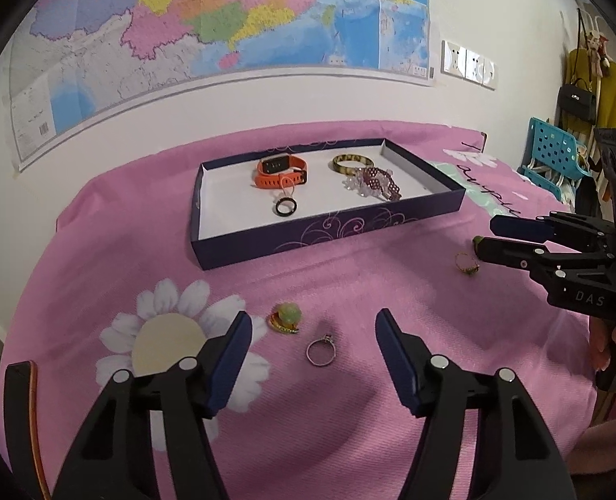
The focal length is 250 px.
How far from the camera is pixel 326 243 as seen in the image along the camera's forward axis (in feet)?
0.728

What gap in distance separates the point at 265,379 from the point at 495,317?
17.8 cm

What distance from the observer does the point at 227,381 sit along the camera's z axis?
0.076m

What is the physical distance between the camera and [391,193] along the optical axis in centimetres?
28.5

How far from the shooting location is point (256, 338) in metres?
0.152

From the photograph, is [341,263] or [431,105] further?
[431,105]

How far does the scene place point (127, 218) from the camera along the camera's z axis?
0.880ft

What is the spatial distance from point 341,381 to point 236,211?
0.674 feet

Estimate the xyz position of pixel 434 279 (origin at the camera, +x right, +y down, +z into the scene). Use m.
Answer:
(0.105, 0.024, 0.185)

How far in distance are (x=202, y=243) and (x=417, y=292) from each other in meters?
0.173

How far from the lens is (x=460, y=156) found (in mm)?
427

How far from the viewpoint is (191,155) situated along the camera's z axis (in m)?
0.358

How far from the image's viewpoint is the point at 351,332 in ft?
0.505

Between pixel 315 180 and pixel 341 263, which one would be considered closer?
pixel 341 263

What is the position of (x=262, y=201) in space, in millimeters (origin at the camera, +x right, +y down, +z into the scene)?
(-52, -56, 276)

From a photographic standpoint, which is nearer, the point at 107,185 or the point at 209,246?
the point at 209,246

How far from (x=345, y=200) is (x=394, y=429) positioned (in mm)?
233

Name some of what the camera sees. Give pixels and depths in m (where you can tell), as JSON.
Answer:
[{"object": "beaded bracelet", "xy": [377, 183]}, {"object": "blue basket", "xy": [552, 153]}, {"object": "orange watch", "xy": [281, 173]}, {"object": "green-stone ring", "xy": [287, 317]}, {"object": "dark box", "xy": [239, 253], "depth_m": 0.200}, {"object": "gold ring", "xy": [466, 263]}]
